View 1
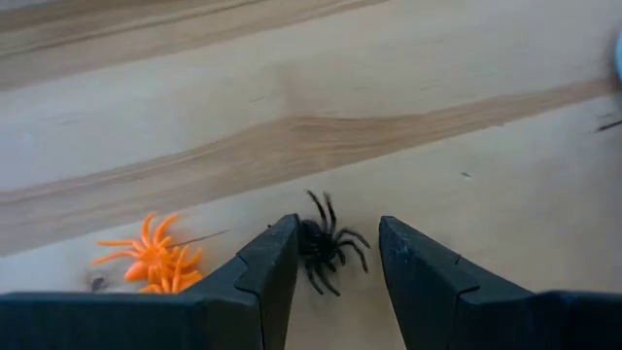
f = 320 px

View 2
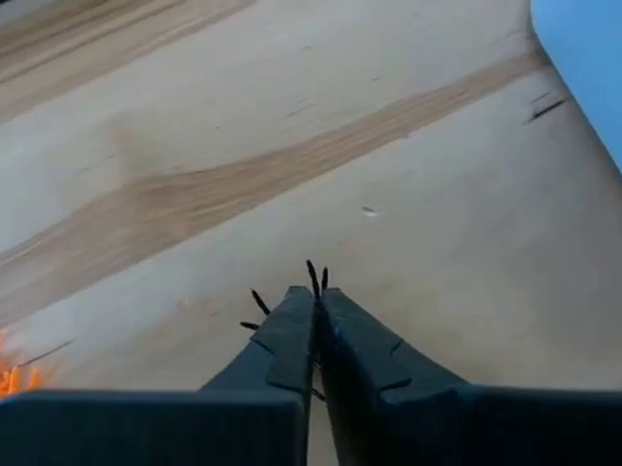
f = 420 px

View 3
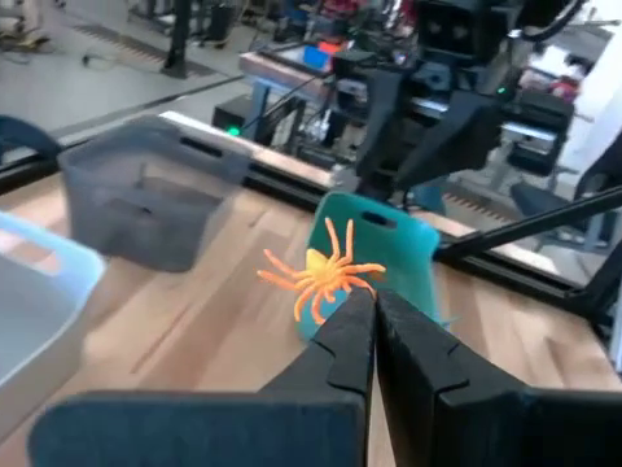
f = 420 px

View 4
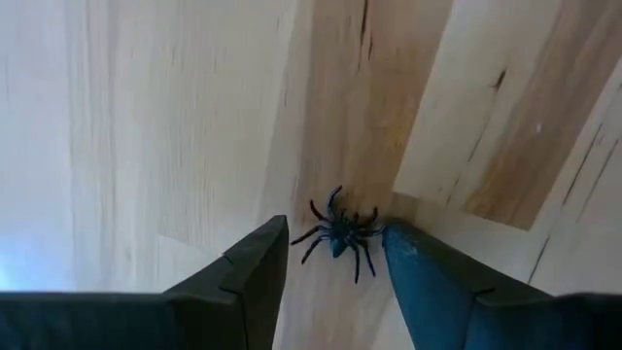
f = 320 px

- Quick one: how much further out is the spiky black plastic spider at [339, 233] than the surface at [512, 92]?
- 2.4 cm.
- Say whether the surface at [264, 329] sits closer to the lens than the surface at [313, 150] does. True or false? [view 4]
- True.
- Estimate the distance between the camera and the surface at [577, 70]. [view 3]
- 356.5 cm.
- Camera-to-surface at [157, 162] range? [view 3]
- 57.0 cm.
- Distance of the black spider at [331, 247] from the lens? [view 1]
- 10.7 cm.
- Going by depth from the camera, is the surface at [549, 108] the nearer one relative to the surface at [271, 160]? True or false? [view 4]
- True.
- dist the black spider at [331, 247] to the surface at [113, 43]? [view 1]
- 10.5 cm.
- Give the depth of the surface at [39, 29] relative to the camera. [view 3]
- 410.2 cm.
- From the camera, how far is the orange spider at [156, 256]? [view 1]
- 10.1 cm.
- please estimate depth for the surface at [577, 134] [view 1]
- 11.5 cm.
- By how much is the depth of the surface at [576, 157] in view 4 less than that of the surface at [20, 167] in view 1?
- 2.3 cm.
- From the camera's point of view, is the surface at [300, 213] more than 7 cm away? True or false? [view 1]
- True.
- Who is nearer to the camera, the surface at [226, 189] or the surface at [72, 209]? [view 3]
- The surface at [72, 209].
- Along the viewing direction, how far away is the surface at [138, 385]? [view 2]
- 10.8 cm.
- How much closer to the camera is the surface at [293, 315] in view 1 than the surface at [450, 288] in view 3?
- 45.4 cm.
